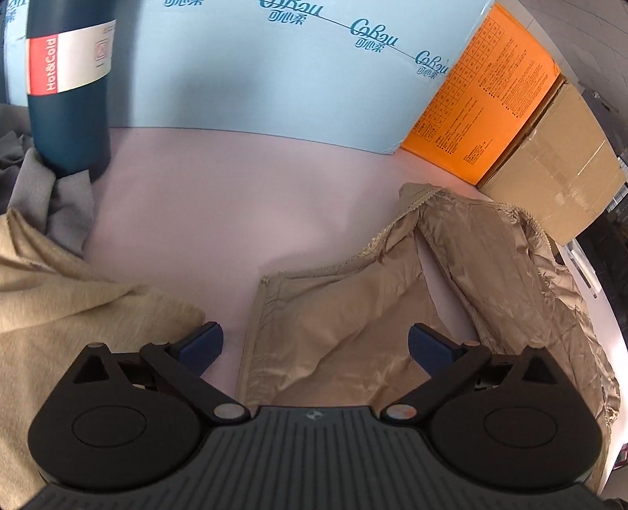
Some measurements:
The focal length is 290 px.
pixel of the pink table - 196,204
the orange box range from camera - 13.5 inches
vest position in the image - 392,298
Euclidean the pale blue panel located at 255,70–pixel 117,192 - 6.2 inches
